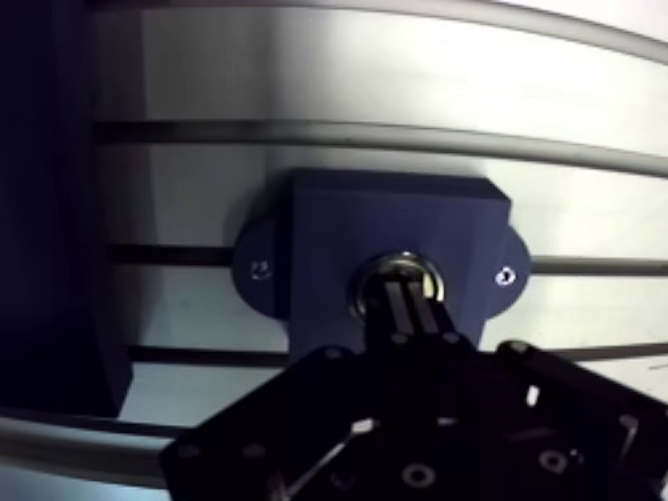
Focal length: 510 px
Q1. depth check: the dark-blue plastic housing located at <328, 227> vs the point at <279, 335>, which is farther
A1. the point at <279, 335>

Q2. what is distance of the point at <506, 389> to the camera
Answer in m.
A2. about 0.107 m

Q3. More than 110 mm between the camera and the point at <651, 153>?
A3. yep

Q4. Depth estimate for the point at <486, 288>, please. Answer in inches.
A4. about 7.1 in

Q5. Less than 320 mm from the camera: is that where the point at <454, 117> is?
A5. yep

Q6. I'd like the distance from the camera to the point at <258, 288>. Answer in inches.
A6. about 7.5 in

